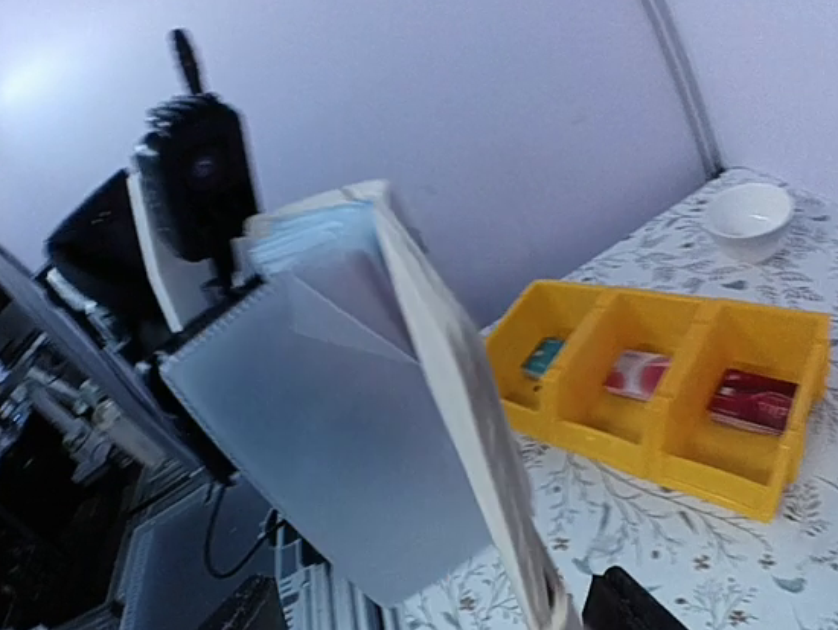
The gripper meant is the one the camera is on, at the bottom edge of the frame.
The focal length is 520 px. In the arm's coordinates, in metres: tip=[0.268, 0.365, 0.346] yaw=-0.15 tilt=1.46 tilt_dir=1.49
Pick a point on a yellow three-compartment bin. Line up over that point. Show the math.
Yellow three-compartment bin: pixel (663, 440)
Where the gripper would land: below the image
Error right in the image: about 0.072 m
Error up in the image: about 0.234 m
Image right, in the arm's axes = (cos(yaw), sin(yaw)) = (cos(-0.15), sin(-0.15)) = (0.989, -0.149)
Image up, in the arm's axes = (-sin(yaw), cos(yaw)) = (0.149, 0.989)
Move = error right * image right + error up * image up = 0.072 * (0.989, -0.149) + 0.234 * (0.149, 0.989) = (0.106, 0.221) m
New position = tip + move = (0.268, 0.365) + (0.106, 0.221) = (0.374, 0.586) m
Length of the move = sqrt(0.106^2 + 0.221^2) = 0.245 m
Lined up to begin with (within 0.02 m)? 0.245 >= 0.02, so no
